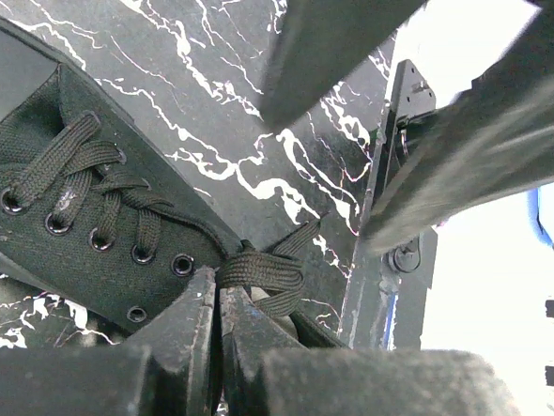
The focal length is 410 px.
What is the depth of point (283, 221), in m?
0.283
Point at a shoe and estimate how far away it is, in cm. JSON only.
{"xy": [21, 166], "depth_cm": 13.4}
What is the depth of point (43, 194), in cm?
14.0
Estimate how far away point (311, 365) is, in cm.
3.3
